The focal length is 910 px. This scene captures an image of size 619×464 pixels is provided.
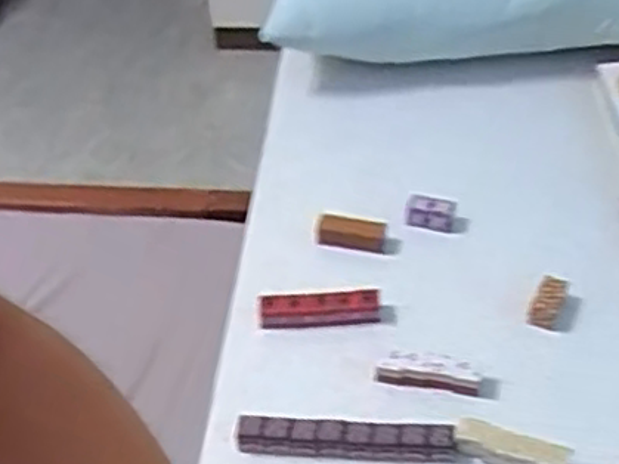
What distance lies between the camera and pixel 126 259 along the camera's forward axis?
1261 mm

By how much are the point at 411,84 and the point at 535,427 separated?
1.611 feet

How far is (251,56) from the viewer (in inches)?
96.85

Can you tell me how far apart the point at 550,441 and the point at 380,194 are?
1.024 ft

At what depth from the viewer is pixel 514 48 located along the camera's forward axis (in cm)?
106.0

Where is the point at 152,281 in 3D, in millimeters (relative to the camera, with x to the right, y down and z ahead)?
(-215, 69, 1243)

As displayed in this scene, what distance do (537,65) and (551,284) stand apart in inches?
14.71

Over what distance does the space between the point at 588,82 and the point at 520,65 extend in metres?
0.089

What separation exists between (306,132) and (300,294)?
247 mm

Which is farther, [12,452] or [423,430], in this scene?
[423,430]

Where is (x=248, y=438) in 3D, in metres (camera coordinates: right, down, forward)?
(-0.047, 0.160, 0.691)

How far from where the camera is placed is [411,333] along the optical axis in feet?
2.571

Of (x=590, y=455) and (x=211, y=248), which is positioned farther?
(x=211, y=248)

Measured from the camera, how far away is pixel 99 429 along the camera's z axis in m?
0.405

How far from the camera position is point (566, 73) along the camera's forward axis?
41.40 inches

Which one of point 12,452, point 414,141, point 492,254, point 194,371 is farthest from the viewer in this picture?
point 194,371

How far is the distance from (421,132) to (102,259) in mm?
513

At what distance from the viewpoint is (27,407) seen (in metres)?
0.403

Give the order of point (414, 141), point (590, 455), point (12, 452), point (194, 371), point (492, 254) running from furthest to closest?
1. point (194, 371)
2. point (414, 141)
3. point (492, 254)
4. point (590, 455)
5. point (12, 452)

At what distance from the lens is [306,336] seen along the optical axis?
78.1 centimetres

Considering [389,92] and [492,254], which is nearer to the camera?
[492,254]

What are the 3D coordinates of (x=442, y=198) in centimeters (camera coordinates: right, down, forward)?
(12.8, -3.1, 88.0)

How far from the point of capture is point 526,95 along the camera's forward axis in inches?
40.34
